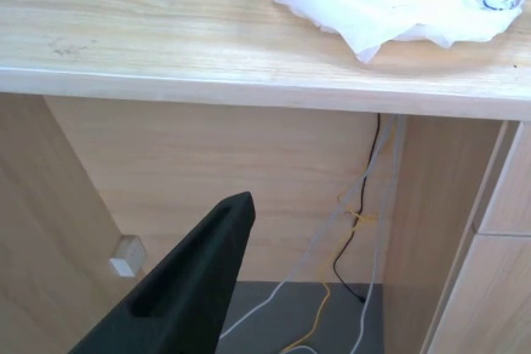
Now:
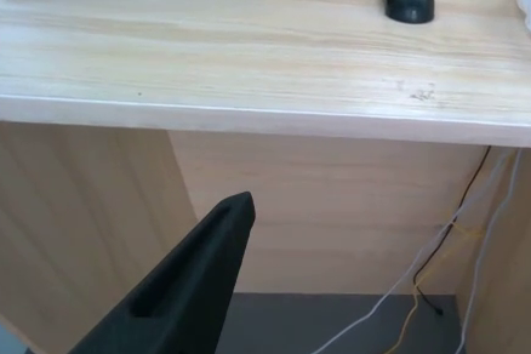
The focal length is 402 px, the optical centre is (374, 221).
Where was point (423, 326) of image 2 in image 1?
[341, 313]
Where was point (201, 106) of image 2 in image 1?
out of view
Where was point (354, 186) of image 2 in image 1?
[247, 171]
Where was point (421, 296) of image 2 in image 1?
[340, 284]
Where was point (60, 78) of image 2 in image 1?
out of view
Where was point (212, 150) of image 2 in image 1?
[97, 135]
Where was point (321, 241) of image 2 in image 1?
hidden
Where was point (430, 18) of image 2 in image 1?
out of view
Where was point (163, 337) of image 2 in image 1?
on the gripper
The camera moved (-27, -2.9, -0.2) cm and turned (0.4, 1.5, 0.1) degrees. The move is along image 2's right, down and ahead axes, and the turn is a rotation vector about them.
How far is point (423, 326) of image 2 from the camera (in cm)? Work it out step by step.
Match in image 1: (341, 313)
Lens distortion: small
Corrected for the turn = (341, 313) rotated by (-0.4, -1.5, -0.1) degrees = (330, 316)
Parallax in x = 330 − 423 = -93 px
Pixels from centre = 330 − 374 = -44 px
Depth = (focal length × move right − pixels from centre × move ahead) ÷ parallax = (402 × (-27) − (-44) × (-0.2)) ÷ (-93) = (-10854 − 8.8) ÷ (-93) = -10862.8 ÷ (-93) = 116.8 cm
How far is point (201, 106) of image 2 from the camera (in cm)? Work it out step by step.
Match in image 1: out of view, so can't triangulate
Depth ≈ 26.8 cm
